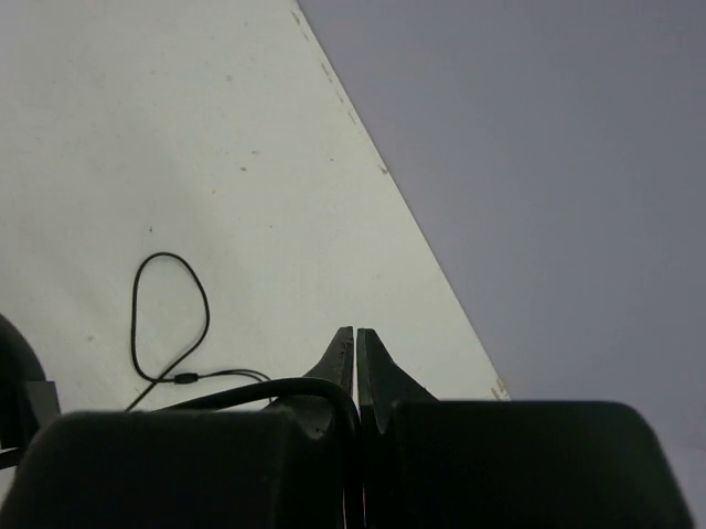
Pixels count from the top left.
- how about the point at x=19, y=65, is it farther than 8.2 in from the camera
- Yep.
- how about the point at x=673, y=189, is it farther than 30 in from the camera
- Nope.
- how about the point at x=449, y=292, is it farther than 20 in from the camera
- Yep.
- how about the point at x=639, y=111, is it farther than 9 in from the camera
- Yep.
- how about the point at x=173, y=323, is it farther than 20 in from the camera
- Nope.
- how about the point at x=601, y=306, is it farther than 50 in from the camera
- Nope.
